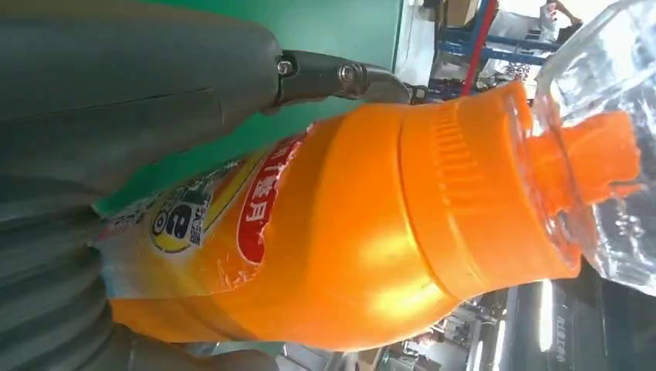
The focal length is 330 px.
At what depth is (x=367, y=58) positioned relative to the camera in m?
0.658

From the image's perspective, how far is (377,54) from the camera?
0.701 meters

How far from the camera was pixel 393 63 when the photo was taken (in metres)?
0.808
